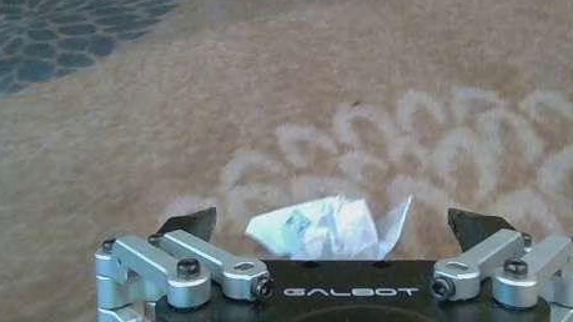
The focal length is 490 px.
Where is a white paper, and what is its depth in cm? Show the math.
Position in the image: (333, 227)
Edge pixels: (247, 227), (402, 227)
Size in the image = 402 − 247 = 155 px
Actual size ≈ 8.5 cm
Depth = focal length × actual size ÷ size in the image = 490 × 8.5 ÷ 155 = 26.9 cm
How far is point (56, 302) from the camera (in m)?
0.246
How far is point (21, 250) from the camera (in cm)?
27.9
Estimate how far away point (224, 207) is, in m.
0.289
